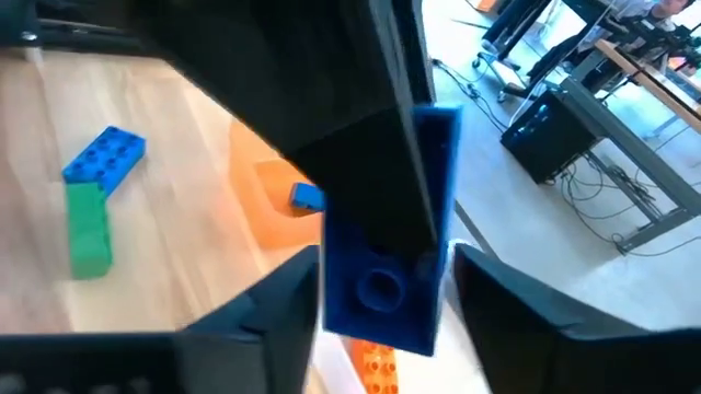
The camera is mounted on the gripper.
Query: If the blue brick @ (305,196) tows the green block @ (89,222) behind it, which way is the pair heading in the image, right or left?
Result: right
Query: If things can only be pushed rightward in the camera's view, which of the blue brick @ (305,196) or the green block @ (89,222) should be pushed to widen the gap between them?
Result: the blue brick
